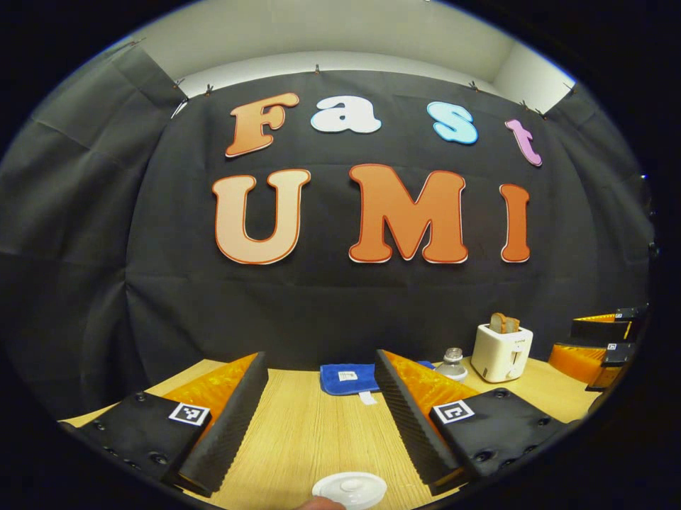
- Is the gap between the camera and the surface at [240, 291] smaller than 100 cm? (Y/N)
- Y
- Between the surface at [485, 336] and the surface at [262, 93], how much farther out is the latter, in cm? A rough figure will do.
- 18 cm
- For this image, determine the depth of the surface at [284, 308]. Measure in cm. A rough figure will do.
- 60 cm
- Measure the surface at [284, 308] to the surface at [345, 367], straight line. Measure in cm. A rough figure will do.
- 27 cm
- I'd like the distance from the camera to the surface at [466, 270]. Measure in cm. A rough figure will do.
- 59 cm
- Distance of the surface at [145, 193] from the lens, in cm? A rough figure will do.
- 55 cm
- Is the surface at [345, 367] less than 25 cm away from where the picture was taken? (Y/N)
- N
